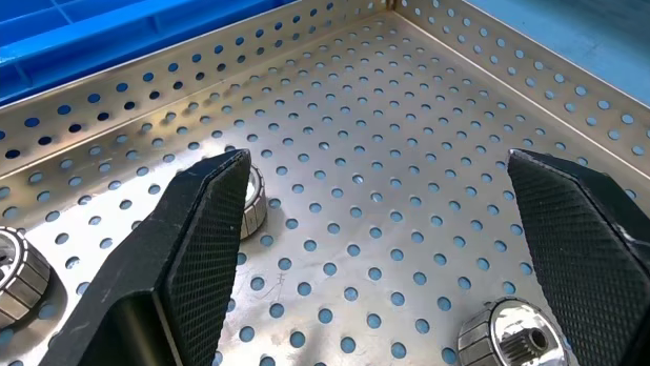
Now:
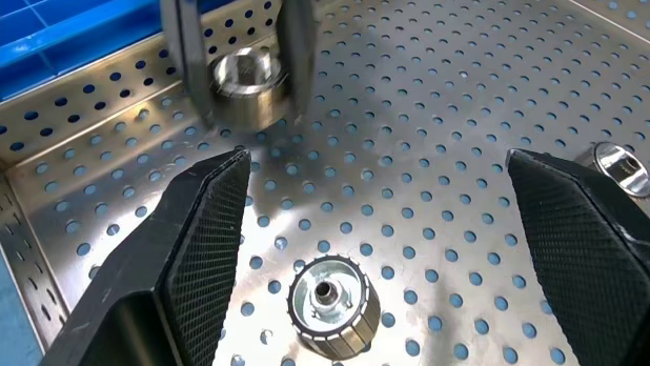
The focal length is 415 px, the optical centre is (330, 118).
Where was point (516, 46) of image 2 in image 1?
[432, 141]
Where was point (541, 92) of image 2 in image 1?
[453, 202]
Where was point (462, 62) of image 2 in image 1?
[361, 160]
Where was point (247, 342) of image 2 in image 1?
out of view
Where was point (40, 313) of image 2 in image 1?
out of view
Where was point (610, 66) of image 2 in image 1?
hidden
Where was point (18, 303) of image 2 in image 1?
out of view
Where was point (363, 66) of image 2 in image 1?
hidden
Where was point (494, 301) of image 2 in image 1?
out of view
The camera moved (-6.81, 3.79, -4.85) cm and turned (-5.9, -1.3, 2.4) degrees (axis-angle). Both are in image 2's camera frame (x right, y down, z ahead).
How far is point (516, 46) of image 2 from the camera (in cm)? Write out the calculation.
Same point in image 1: (432, 141)
Lens distortion: small
Without the rotation = (432, 141) rotated by (5.9, 1.3, -2.4) degrees = (442, 94)
Disparity in x = 442 - 516 = -74 px
Pixels from centre = 442 - 330 = 112 px
Depth = (focal length * move right - pixels from centre * move ahead) / disparity = (415 * (-6.81) - 112 * (-4.85)) / (-74) = (-2826.15 - (-543.2)) / (-74) = -2282.95 / (-74) = 30.9 cm
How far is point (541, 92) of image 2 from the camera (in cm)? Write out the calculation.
Same point in image 1: (453, 202)
Lens distortion: small
Without the rotation = (453, 202) rotated by (5.9, 1.3, -2.4) degrees = (464, 153)
Disparity in x = 464 - 541 = -77 px
Pixels from centre = 464 - 330 = 134 px
Depth = (focal length * move right - pixels from centre * move ahead) / disparity = (415 * (-6.81) - 134 * (-4.85)) / (-77) = (-2826.15 - (-649.9)) / (-77) = -2176.25 / (-77) = 28.3 cm
